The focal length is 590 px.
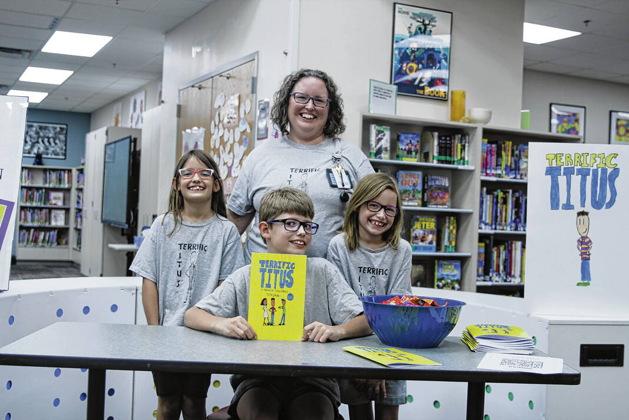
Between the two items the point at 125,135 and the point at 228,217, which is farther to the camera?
the point at 125,135

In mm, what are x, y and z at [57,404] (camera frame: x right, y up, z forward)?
(-994, -752, 2285)

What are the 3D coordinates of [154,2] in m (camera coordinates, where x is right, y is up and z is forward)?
(-1.46, 1.89, 5.39)

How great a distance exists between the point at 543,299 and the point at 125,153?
20.4ft

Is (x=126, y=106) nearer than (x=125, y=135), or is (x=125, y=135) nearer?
(x=125, y=135)

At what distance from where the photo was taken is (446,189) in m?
4.21

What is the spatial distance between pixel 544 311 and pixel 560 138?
8.96ft

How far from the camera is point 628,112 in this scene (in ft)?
26.3

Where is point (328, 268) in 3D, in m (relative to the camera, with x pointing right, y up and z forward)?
(0.04, -0.17, 1.77)

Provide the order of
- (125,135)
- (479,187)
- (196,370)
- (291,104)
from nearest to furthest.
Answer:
(196,370), (291,104), (479,187), (125,135)

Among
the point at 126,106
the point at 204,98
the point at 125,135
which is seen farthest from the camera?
the point at 126,106

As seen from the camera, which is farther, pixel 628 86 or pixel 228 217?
pixel 628 86

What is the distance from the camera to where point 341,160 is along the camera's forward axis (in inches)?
87.0

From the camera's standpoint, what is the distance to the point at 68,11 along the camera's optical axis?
5.78m

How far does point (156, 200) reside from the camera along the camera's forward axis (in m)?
6.79

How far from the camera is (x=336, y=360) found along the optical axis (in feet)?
4.45

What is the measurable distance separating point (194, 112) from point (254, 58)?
4.30 feet

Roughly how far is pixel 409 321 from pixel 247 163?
1.04m

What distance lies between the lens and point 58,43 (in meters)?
6.97

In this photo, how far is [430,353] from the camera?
1479mm

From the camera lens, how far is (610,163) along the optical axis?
214cm

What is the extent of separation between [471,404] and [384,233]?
2.00 ft

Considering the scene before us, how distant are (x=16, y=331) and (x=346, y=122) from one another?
2.32 metres
